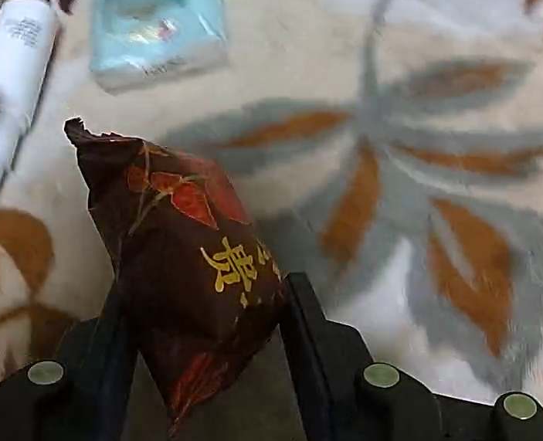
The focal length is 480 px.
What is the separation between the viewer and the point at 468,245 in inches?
5.71

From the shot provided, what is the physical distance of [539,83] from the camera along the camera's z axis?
16.8 cm

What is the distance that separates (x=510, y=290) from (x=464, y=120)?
6.5 cm

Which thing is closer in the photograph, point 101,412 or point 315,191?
point 101,412

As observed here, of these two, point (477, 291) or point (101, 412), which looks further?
point (477, 291)

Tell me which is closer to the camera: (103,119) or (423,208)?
(423,208)

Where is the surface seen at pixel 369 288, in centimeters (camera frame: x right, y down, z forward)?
(3.0, 2.1, 14.2)

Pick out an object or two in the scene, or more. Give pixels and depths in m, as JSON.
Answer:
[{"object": "dark brown snack bag", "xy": [185, 245], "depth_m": 0.097}, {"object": "bottle", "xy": [15, 67], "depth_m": 0.166}, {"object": "pack", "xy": [158, 13], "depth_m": 0.168}, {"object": "blanket", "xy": [448, 13], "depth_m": 0.185}]

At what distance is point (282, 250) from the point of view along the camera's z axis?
14.8 centimetres

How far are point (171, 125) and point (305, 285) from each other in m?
0.09

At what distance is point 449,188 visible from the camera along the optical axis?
6.05 inches

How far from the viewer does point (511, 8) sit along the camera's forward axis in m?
0.19

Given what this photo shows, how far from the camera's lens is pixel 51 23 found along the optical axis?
183mm

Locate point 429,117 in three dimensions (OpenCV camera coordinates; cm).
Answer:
(5.9, -3.6, 16.5)

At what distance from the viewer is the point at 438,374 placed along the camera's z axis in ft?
0.42

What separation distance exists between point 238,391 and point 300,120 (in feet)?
0.31

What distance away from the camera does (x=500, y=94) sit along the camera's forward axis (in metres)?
0.17
